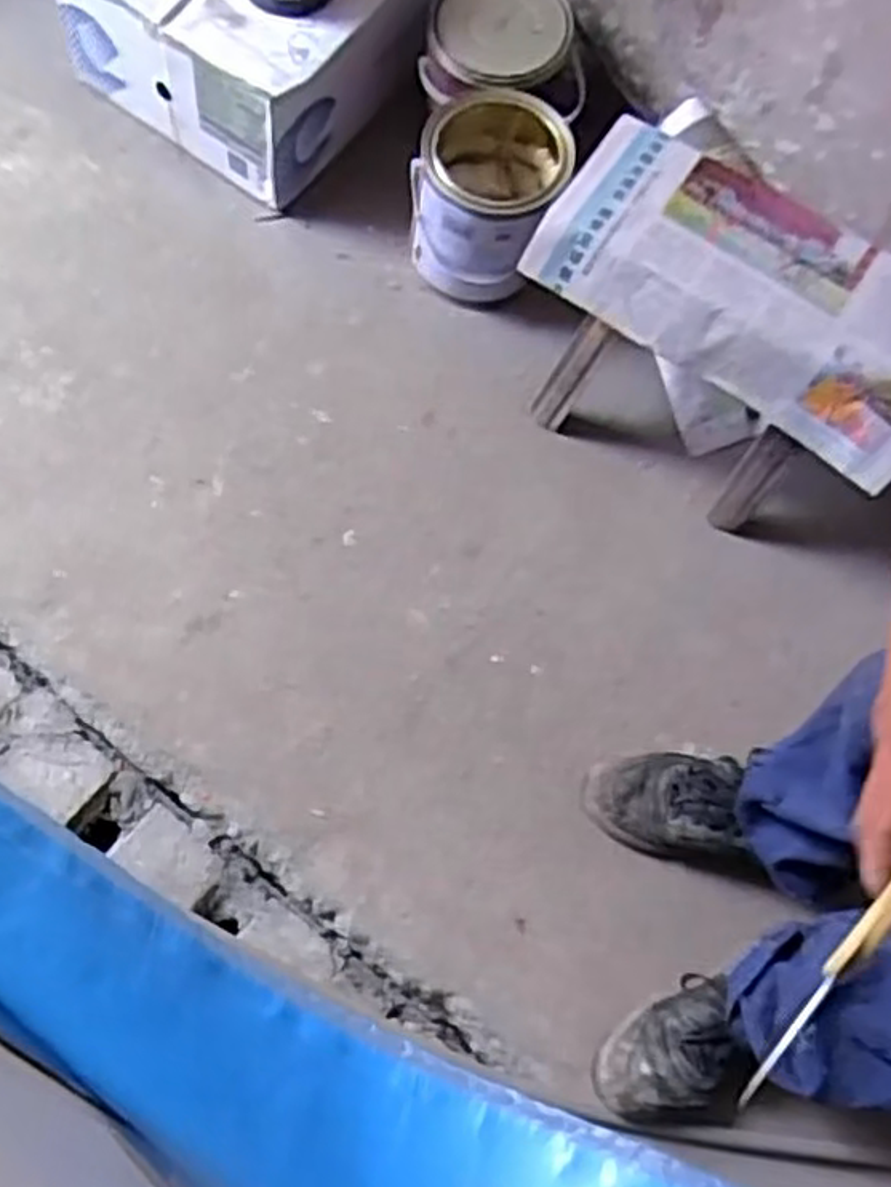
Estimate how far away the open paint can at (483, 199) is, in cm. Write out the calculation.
Edge pixels: (491, 90), (491, 307)
Actual size ≈ 23.4 cm
Apparent size = 307 - 90 = 217 px
Focal length ≈ 970 px
Depth = focal length × actual size / apparent size = 970 × 23.4 / 217 = 104.6 cm
